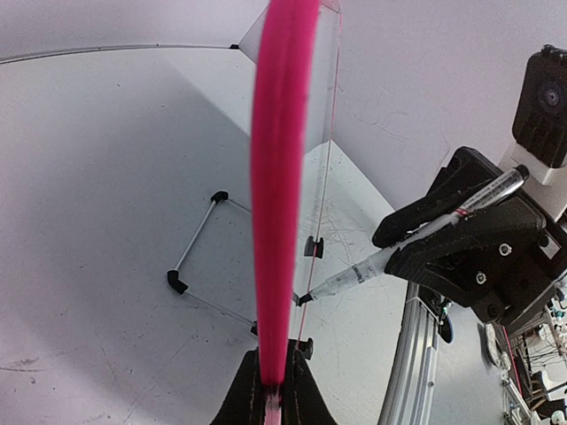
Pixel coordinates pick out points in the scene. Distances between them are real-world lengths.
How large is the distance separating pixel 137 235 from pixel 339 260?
31.4 cm

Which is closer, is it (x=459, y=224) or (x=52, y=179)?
(x=459, y=224)

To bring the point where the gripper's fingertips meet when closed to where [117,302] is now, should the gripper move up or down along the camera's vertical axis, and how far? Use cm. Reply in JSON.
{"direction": "down", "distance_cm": 3.2}

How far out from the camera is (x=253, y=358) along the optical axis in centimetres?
8.2

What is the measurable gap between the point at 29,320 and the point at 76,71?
355 millimetres

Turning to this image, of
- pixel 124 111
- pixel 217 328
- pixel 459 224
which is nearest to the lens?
pixel 459 224

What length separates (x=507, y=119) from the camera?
566 mm

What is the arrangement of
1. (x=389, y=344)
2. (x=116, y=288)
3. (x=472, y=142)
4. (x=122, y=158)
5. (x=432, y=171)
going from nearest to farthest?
(x=116, y=288), (x=122, y=158), (x=389, y=344), (x=472, y=142), (x=432, y=171)

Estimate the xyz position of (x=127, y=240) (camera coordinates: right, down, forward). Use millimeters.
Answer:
(-148, 33, 274)

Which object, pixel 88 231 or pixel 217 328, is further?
pixel 217 328

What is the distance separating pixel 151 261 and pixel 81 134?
18.1cm

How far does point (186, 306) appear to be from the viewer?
27.4 centimetres

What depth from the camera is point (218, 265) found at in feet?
1.078

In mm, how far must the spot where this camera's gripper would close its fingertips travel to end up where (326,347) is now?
291

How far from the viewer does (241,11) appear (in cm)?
66.1

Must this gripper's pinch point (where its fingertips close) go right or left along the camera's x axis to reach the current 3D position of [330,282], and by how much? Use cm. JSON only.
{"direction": "right", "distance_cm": 2.4}

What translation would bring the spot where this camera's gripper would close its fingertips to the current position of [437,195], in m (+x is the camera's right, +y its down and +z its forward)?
(0.074, -0.057, 0.031)

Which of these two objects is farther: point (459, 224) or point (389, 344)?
point (389, 344)

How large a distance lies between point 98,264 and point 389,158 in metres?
0.707

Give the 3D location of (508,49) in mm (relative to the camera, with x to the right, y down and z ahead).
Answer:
(549, -373, 497)

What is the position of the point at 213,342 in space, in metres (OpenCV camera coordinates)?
(-0.061, 0.131, 0.269)

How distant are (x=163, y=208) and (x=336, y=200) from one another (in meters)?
0.356

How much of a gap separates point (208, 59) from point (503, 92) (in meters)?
0.703

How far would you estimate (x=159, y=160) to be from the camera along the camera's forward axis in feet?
1.188

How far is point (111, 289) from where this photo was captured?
0.775 ft

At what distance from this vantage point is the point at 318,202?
0.528m

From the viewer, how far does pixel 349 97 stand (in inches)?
28.81
